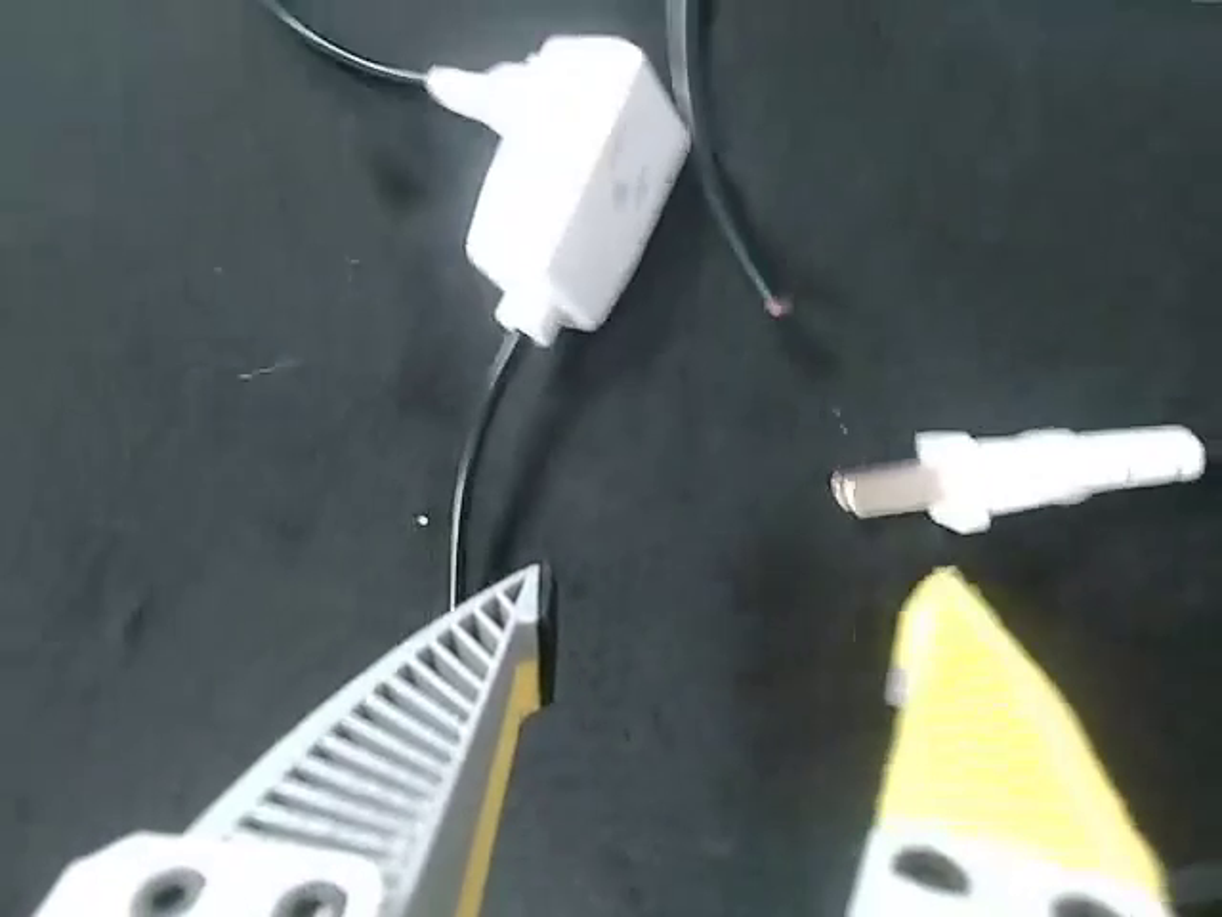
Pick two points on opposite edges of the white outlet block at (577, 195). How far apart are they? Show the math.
Real span ≈ 5.4 cm
Edges: (540, 50), (608, 314)
Span in pixels = √((608 − 540)² + (314 − 50)²) = 273 px
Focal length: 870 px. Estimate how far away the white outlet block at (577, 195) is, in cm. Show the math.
Distance = focal length × real span / span in pixels = 870 × 5.4 / 273 = 17.2 cm
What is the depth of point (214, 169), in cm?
23.2
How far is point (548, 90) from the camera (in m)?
0.168
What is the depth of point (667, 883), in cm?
15.2
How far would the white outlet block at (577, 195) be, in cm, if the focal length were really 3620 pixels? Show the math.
Distance = focal length × real span / span in pixels = 3620 × 5.4 / 273 = 71.6 cm
